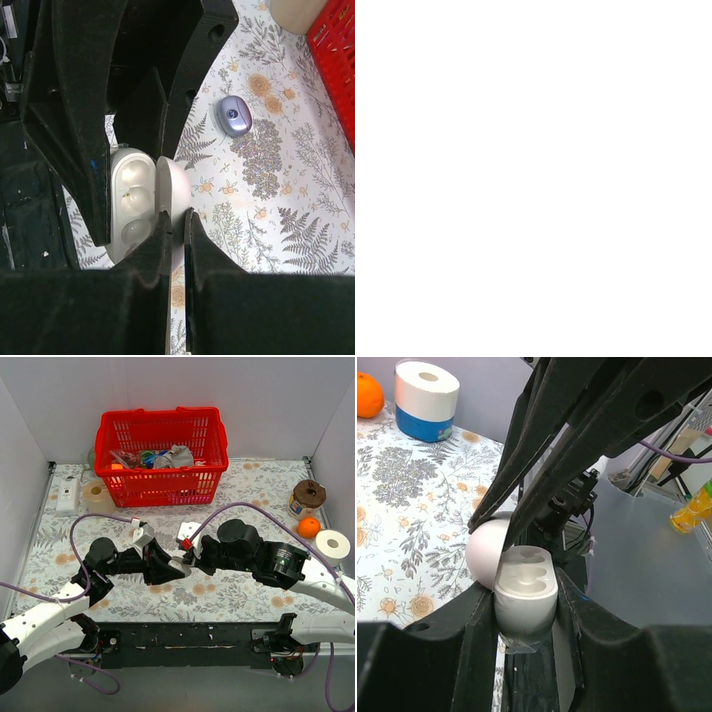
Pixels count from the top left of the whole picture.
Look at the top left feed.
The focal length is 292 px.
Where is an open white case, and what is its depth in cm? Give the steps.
Position in the image: (131, 196)
Opposite edges: (111, 204), (185, 210)
Size in the image = sqrt((185 - 111)^2 + (210 - 204)^2) = 74 px
Real size: about 3.6 cm
Depth = focal length * real size / size in the image = 292 * 3.6 / 74 = 14.2 cm
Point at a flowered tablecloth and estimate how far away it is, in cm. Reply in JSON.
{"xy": [301, 222], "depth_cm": 44.8}
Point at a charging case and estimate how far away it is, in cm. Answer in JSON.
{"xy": [234, 114], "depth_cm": 43.2}
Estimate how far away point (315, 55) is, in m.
0.502
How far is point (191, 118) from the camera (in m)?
0.448
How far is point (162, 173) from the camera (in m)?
0.144
